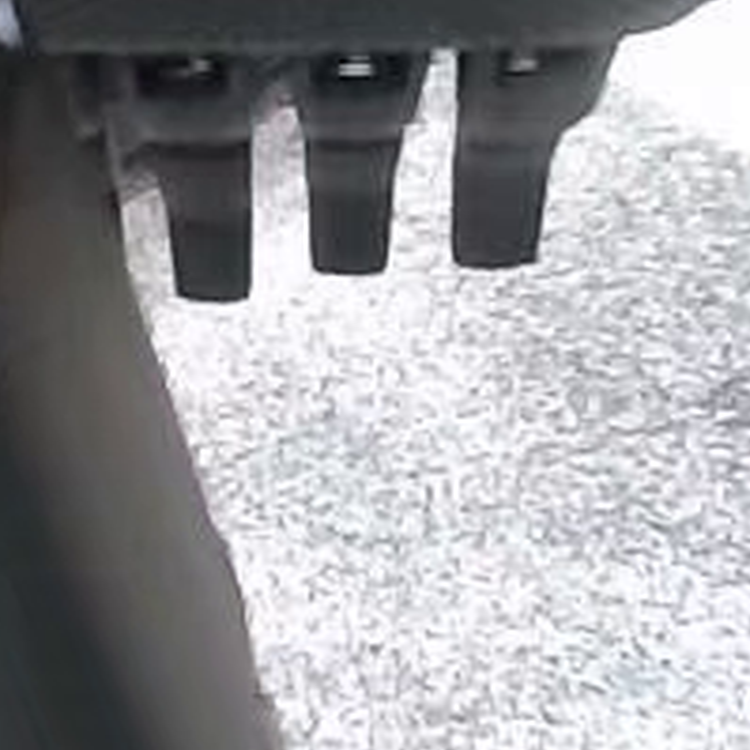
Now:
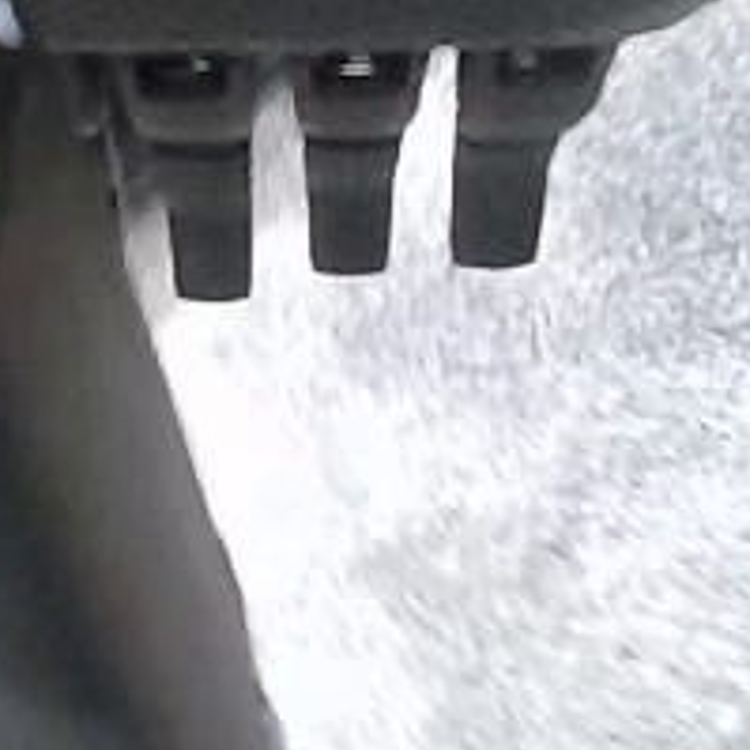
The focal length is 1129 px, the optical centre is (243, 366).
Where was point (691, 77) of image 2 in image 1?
[634, 230]
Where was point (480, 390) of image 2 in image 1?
[353, 567]
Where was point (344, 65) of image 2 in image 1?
on the gripper
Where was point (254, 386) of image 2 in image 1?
hidden
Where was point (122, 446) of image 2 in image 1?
on the gripper
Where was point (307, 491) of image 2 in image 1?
hidden
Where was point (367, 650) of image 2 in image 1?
out of view
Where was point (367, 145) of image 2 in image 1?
on the gripper
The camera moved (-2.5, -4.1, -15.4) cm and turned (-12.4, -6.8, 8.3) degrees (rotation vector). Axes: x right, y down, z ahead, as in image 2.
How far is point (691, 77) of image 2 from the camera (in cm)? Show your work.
Match in image 1: (634, 230)
Lens distortion: small
Without the rotation = (634, 230) rotated by (12.4, 6.8, -8.3) degrees = (774, -116)
Shift in y = -116 - 77 = -193 px
Pixels from centre = -116 - 366 = -482 px
Depth = (focal length × move down - pixels from centre × move ahead) / shift = (1129 × (-4.1) - (-482) × (-15.4)) / (-193) = (-4628.9 - 7422.8) / (-193) = -12051.7 / (-193) = 62.4 cm
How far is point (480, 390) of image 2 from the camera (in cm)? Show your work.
Match in image 1: (353, 567)
Lens distortion: small
Without the rotation = (353, 567) rotated by (12.4, 6.8, -8.3) degrees = (499, 295)
Shift in y = 295 - 390 = -95 px
Pixels from centre = 295 - 366 = -71 px
Depth = (focal length × move down - pixels from centre × move ahead) / shift = (1129 × (-4.1) - (-71) × (-15.4)) / (-95) = (-4628.9 - 1093.4) / (-95) = -5722.3 / (-95) = 60.2 cm
